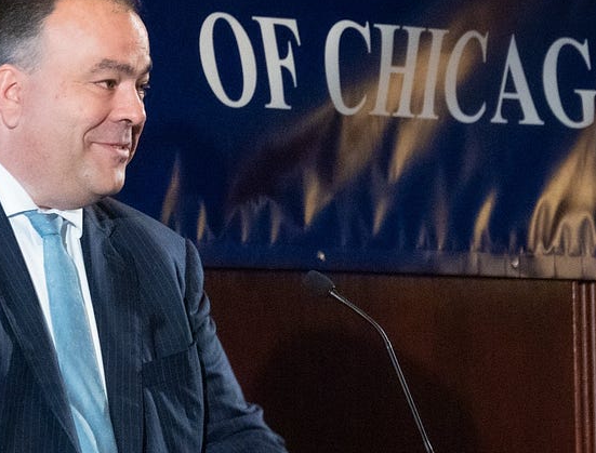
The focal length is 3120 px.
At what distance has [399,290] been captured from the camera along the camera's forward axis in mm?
8264

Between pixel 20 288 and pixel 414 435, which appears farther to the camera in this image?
pixel 414 435

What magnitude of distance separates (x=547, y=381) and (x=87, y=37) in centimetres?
363

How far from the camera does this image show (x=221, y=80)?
25.1ft

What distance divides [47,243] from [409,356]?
320 centimetres

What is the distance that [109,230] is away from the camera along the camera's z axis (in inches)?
216

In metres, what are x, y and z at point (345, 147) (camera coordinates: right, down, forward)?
(0.12, -0.20, 7.93)

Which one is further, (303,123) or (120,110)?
(303,123)

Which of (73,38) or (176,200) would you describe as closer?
(73,38)

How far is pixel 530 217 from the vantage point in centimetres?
834

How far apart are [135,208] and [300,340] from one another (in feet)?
2.42

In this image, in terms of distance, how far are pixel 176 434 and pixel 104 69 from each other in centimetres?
63

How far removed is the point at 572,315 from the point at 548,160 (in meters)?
0.53

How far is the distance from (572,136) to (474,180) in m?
0.39

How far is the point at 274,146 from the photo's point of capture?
7.75m

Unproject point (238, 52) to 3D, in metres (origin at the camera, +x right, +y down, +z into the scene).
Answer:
(-0.15, -0.43, 7.69)

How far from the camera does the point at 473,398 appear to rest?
8.45m

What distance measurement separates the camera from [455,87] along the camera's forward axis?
8248 millimetres

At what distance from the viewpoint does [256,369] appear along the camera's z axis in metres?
7.90

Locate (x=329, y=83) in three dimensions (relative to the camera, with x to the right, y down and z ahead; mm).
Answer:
(80, -362, 7932)

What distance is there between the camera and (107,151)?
208 inches
